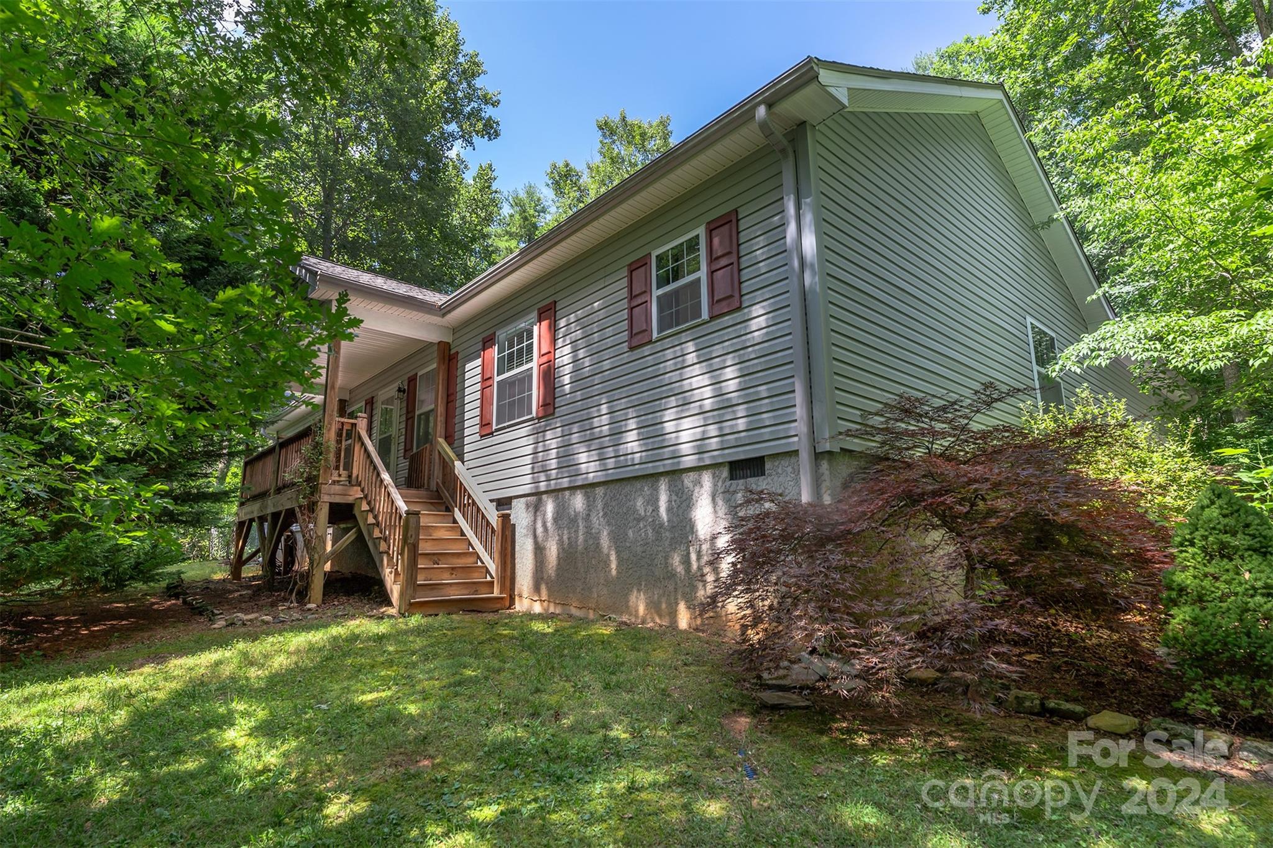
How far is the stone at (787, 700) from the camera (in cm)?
422.3
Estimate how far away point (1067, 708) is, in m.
4.062
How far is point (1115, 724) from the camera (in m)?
3.748
